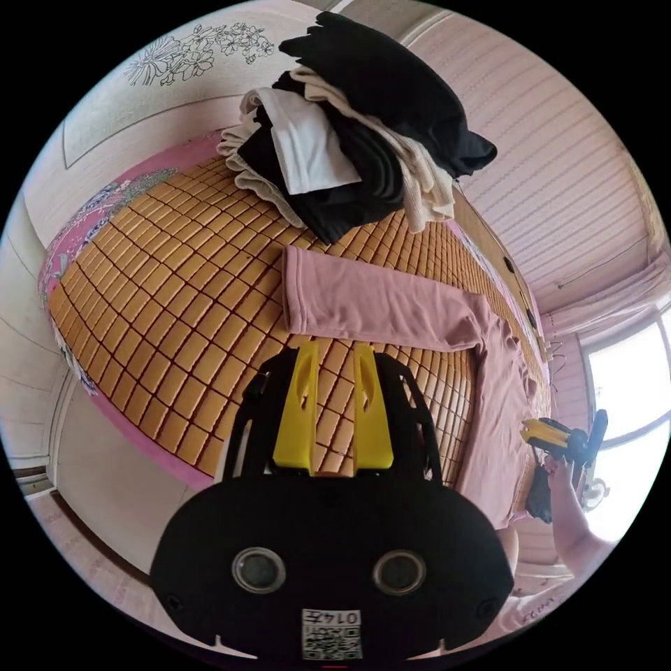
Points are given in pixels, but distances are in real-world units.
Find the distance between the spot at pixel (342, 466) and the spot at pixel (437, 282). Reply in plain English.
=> Roughly 388 mm.
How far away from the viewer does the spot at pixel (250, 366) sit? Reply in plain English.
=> Estimated at 192 mm.
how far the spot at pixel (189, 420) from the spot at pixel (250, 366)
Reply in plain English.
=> roughly 84 mm
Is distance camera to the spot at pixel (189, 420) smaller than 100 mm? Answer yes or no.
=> no
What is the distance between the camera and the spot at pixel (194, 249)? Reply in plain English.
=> Roughly 194 mm from the viewpoint.
